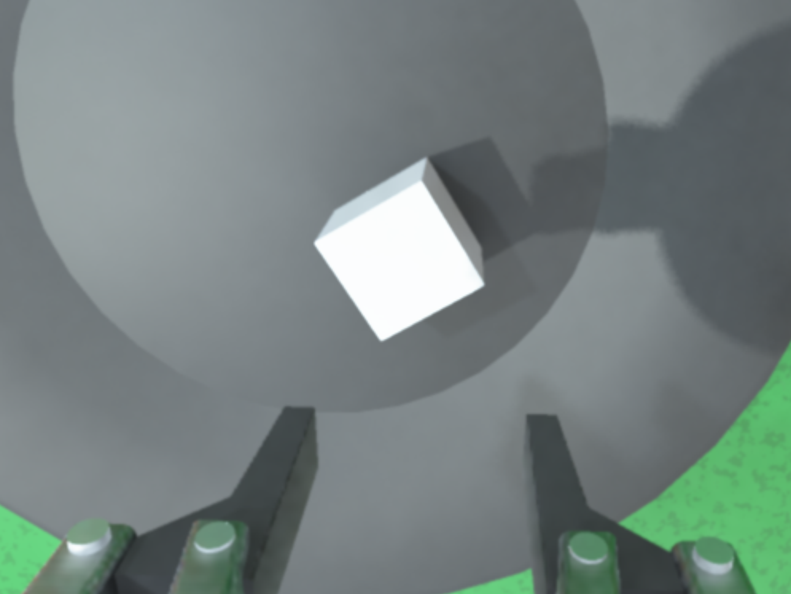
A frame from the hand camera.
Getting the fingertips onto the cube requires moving 0.8cm left, 1.2cm up and 5.8cm forward.
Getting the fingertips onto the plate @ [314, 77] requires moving 3.2cm left, 4.7cm up and 8.8cm forward.
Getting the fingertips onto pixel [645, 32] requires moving 5.1cm right, 5.8cm up and 8.7cm forward.
